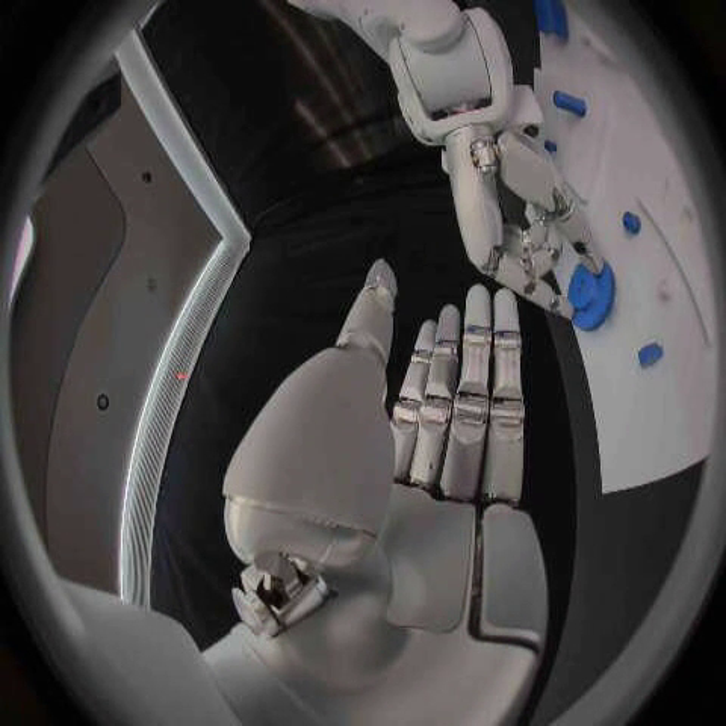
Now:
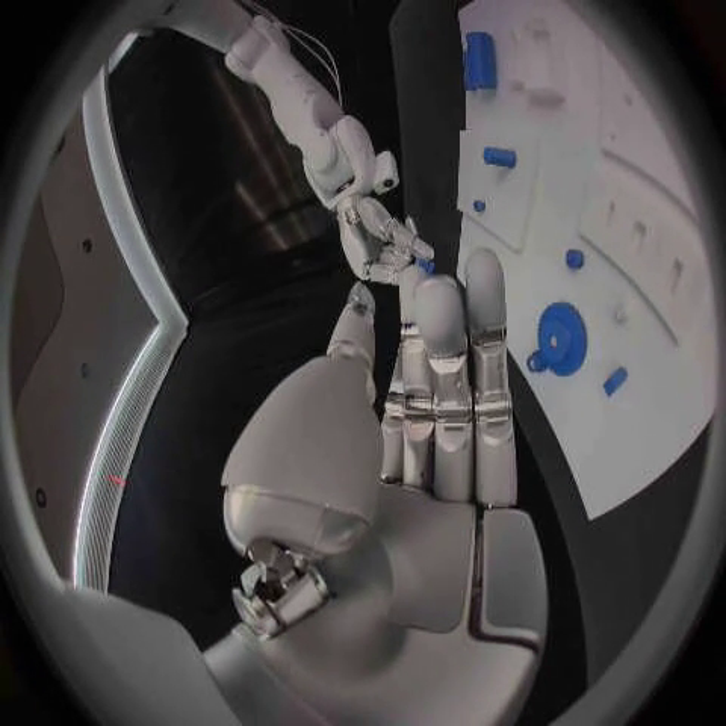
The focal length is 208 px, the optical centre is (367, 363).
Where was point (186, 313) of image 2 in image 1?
[249, 229]
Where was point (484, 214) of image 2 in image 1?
[555, 156]
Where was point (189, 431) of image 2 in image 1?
[250, 337]
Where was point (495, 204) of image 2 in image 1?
[566, 149]
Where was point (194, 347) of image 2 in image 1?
[256, 261]
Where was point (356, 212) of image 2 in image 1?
moved
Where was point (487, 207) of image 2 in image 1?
[558, 150]
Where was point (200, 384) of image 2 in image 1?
[261, 294]
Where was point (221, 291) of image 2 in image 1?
[282, 207]
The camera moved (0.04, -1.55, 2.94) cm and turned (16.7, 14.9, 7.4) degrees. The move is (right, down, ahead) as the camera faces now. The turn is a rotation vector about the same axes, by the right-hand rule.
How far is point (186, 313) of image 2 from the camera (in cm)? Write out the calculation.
In image 1: (249, 229)
Lens distortion: too large to triangulate
Depth by eye: about 140.5 cm
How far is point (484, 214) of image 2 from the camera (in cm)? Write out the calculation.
In image 1: (555, 156)
Lens distortion: too large to triangulate
Depth by eye: about 23.2 cm
